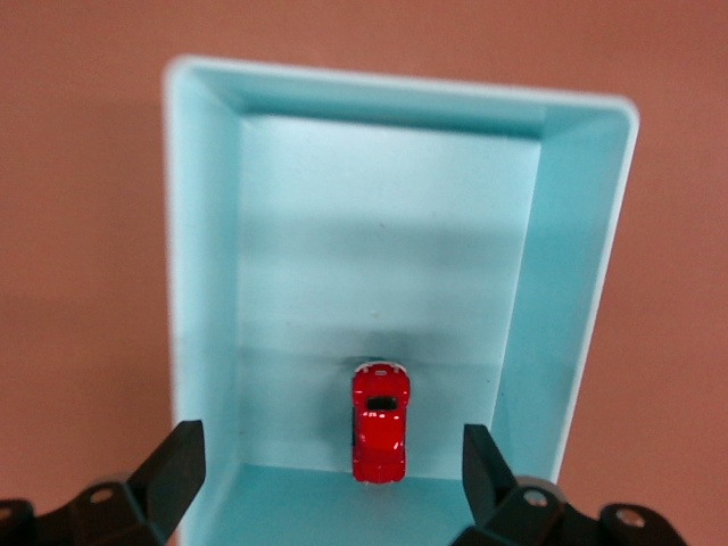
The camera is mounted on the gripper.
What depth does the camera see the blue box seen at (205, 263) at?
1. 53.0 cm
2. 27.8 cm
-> 2
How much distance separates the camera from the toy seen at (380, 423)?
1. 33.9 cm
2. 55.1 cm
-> 1
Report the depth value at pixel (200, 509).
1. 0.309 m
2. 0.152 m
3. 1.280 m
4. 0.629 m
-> 1
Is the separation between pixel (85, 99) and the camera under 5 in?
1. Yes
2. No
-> 2
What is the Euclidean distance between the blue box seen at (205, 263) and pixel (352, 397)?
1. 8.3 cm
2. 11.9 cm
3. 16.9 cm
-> 3
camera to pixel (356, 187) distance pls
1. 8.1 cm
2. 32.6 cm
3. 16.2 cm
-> 2
